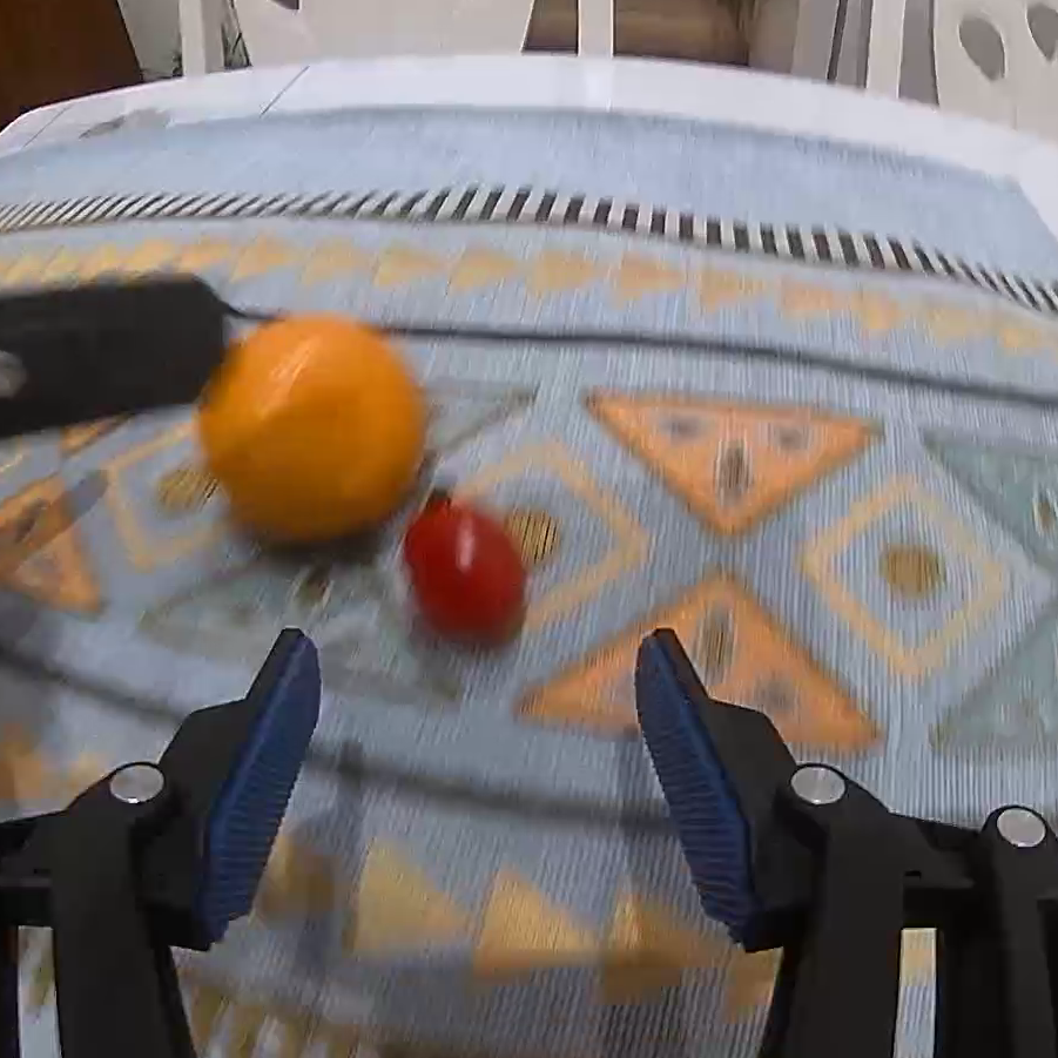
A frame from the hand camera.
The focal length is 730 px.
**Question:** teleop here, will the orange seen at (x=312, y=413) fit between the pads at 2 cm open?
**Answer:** no

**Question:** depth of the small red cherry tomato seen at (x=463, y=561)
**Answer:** 15.7 cm

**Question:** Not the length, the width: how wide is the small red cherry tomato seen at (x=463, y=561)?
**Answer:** 2.6 cm

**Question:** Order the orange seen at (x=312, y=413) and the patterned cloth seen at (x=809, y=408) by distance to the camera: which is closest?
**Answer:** the orange

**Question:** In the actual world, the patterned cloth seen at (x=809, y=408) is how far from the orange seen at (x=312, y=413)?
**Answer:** 13.3 cm

